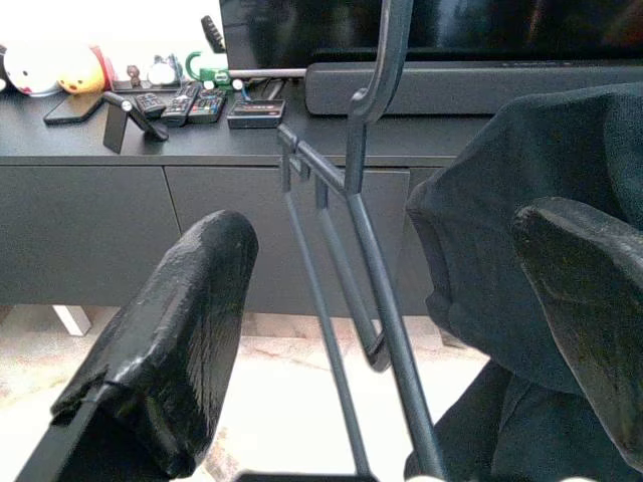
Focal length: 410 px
Q: Estimate the distance from the camera to pixel (575, 274). Answer in cm. Leave out the unit.
A: 7.9
Q: Estimate the distance from the camera to pixel (271, 384). Answer in cm. Leave out the unit.
A: 96.4
Q: Estimate the distance from the camera to pixel (47, 339). Answer in cm. Leave out the unit.
A: 108.2
Q: Estimate the distance from the camera to pixel (225, 265). Answer in cm. Leave out the unit.
A: 7.6
Q: Estimate the distance from the camera to pixel (545, 277). Answer in cm. Leave out the unit.
A: 9.0
